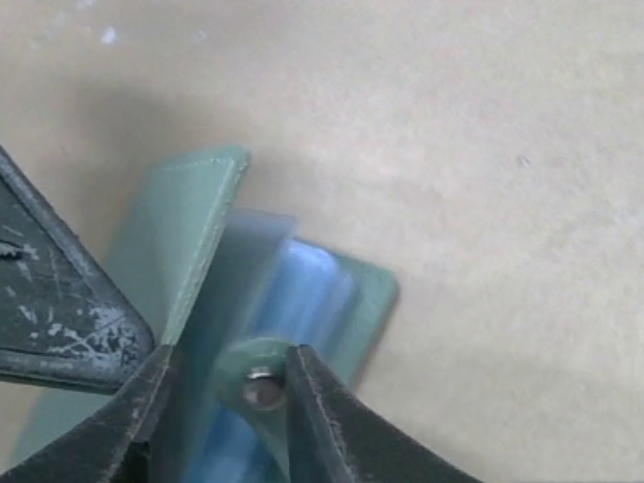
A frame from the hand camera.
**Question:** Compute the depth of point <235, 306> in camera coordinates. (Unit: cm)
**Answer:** 18.4

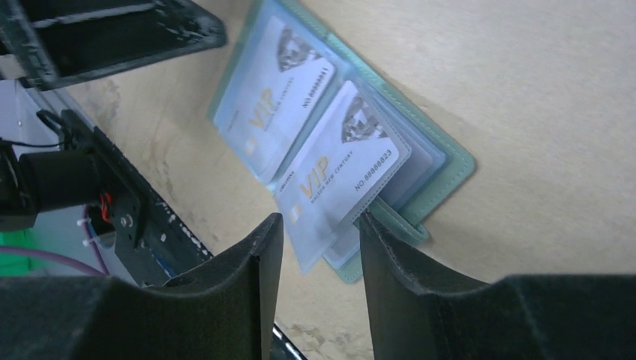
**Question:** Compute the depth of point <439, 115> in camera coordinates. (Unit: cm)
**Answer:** 14.8

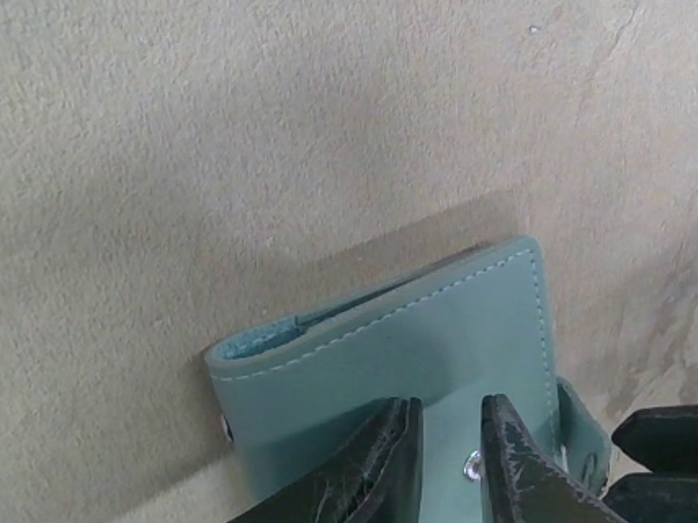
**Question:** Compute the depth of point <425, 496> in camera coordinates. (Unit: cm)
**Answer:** 15.9

